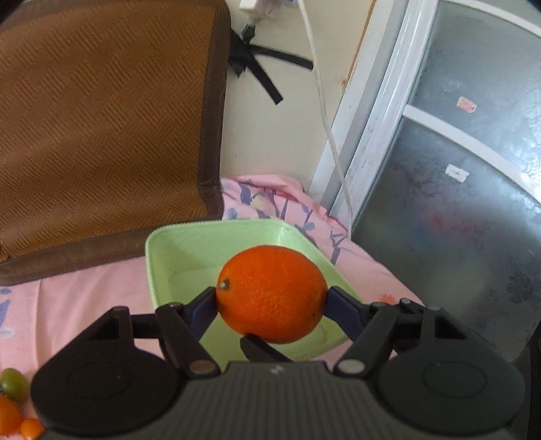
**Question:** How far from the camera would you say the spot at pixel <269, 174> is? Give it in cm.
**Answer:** Maybe 44.0 cm.

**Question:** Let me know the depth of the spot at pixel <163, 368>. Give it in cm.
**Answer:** That's 5.6 cm.

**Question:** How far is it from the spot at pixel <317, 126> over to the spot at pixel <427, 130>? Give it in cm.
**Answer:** About 21.7 cm.

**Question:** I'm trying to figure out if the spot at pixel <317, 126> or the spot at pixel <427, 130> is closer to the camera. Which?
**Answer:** The spot at pixel <427, 130> is closer to the camera.

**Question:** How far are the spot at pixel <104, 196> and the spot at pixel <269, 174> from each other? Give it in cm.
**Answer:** Best guess: 27.7 cm.

